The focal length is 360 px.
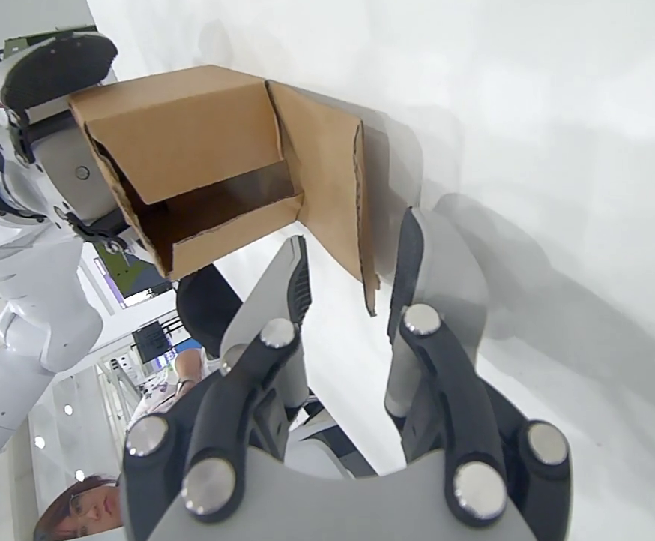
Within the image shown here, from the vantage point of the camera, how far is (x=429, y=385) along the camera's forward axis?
0.074 m

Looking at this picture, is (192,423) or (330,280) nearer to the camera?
(192,423)

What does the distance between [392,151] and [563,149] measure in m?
0.054

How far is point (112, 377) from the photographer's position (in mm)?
5351

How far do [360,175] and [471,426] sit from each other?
3.11 inches

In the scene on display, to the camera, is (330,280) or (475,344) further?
(330,280)

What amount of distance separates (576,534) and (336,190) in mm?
158

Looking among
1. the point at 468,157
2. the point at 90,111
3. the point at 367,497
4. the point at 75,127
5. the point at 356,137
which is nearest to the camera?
the point at 367,497

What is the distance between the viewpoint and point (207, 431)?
0.070 m

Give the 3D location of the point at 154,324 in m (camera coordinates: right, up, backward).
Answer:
(-2.564, -0.769, -5.578)

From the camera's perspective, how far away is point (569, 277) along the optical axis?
76mm

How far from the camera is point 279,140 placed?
17.1cm

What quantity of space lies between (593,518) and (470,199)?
116 millimetres

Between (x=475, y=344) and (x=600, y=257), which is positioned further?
(x=475, y=344)

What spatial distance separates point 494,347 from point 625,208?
0.065 meters

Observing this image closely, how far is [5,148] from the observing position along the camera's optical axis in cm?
21.2

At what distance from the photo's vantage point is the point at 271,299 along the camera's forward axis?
0.101 metres

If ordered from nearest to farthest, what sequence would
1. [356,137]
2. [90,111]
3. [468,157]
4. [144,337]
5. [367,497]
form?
[367,497] → [468,157] → [356,137] → [90,111] → [144,337]

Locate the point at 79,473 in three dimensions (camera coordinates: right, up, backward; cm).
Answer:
(-312.7, -255.0, -478.3)

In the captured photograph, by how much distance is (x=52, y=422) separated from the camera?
4.786 metres

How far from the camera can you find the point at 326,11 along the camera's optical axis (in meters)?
0.102

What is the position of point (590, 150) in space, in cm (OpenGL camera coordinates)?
(4.9, 2.2, -5.9)

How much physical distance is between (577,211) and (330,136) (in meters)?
0.083
